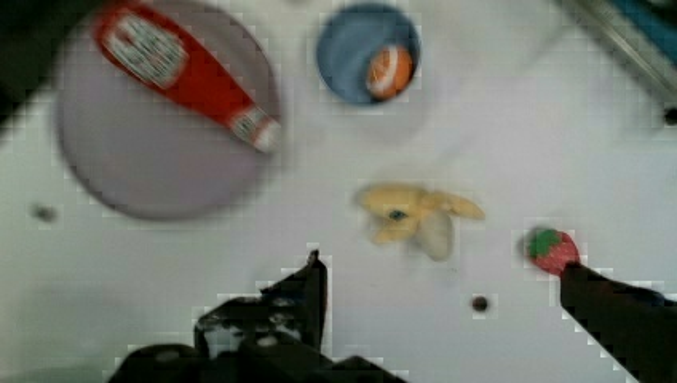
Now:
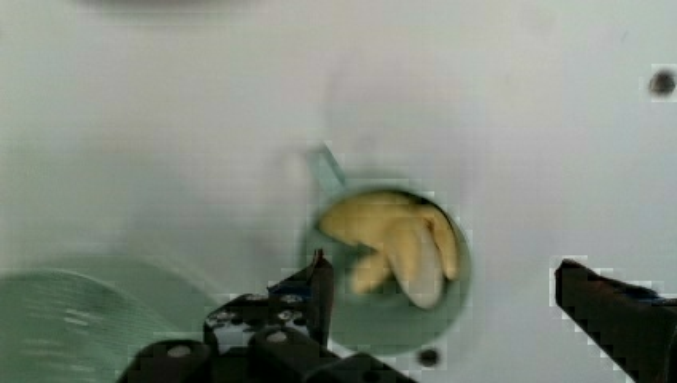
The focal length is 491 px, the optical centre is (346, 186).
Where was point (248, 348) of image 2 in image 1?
on the gripper
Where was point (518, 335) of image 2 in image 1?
[540, 124]
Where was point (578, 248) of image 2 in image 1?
[589, 71]
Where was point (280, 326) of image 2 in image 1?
on the gripper
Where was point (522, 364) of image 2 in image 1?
[540, 143]
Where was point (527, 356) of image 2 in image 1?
[544, 138]
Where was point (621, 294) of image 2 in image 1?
on the gripper
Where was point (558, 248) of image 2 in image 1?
[576, 70]
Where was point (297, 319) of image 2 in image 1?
on the gripper
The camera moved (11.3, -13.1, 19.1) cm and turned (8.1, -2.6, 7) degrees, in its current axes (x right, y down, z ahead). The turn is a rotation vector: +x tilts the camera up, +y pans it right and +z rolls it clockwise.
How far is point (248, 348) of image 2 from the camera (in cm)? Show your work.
Match in image 1: it moves with the camera, so can't triangulate
Depth by eye ≈ 10.3 cm
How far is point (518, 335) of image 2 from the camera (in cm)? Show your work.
Match in image 1: (540, 124)
Lens distortion: small
Corrected for the turn = (540, 124) rotated by (-8.1, 2.6, -7) degrees = (559, 168)
Disparity in y = 168 - 335 = -167 px
Pixels from centre = 168 - 186 = -18 px
Depth = (focal length · move down - pixels from centre · move ahead) / disparity = (491 · (-13.1) - (-18) · 19.1) / (-167) = (-6432.1 - (-343.8)) / (-167) = -6088.3 / (-167) = 36.5 cm
